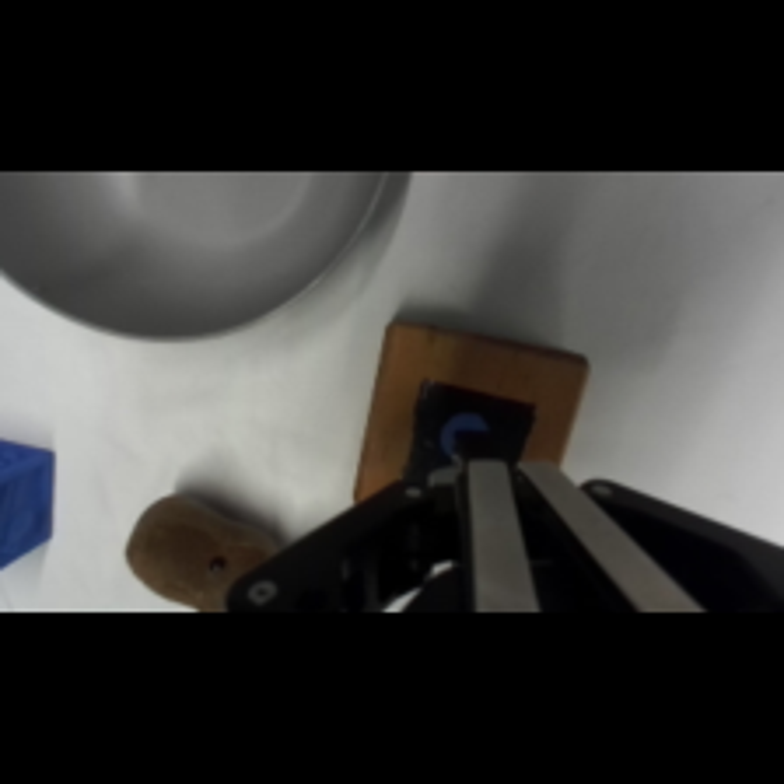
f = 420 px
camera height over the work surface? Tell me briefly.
It's 0.216 meters up.
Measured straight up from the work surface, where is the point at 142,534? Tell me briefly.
It's 0.046 meters up.
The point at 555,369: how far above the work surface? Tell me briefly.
It's 0.036 meters up.
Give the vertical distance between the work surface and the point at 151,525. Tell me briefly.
Its height is 0.043 meters.
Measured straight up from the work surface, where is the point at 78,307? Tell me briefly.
Its height is 0.056 meters.
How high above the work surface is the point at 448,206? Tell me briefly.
Its height is 0.000 meters.
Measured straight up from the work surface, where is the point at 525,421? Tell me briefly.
It's 0.036 meters up.
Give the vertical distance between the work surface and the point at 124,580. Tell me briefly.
It's 0.000 meters up.
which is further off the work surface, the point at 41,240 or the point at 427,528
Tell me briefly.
The point at 427,528 is higher.
